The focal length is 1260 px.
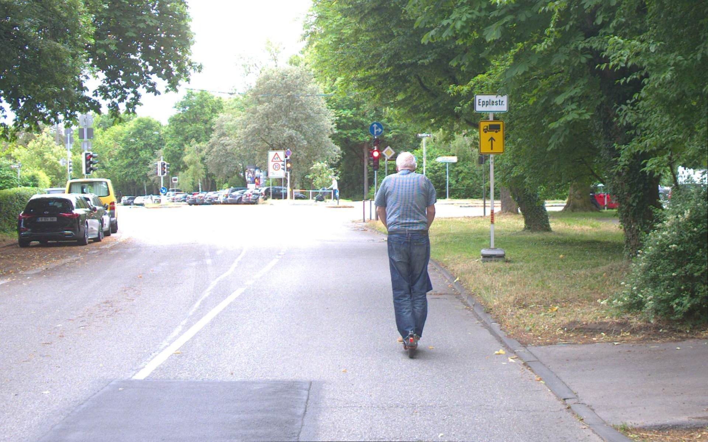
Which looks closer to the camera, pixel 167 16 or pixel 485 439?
pixel 485 439

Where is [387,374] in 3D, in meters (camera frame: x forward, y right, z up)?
(10.82, 0.30, -1.34)

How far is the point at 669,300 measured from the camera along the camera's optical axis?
1222cm

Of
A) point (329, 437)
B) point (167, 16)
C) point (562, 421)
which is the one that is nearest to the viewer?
point (329, 437)

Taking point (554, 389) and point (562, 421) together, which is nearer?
point (562, 421)

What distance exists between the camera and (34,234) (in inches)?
1330

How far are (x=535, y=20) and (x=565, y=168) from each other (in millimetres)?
7148

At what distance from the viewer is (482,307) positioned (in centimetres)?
1651

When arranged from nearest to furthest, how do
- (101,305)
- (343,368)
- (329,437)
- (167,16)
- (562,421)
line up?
(329,437) → (562,421) → (343,368) → (101,305) → (167,16)

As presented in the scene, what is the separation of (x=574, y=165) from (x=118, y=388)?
15.1 meters

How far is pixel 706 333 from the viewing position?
12.1 meters

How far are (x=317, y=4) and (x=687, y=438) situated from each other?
128ft

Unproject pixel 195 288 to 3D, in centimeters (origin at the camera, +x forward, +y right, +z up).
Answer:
(1928, -238, -109)

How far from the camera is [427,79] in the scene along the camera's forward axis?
114 ft

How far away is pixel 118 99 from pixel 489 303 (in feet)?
72.7

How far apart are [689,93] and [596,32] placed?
472cm

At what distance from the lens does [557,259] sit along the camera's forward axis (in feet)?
75.9

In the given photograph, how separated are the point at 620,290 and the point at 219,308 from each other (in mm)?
5095

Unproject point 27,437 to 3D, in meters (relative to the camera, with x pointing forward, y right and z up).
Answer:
(7.96, -2.04, -1.38)

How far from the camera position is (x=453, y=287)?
20.2 meters

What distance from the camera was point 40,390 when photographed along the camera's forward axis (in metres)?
9.64

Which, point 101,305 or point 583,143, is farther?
point 583,143

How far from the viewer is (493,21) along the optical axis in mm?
17733
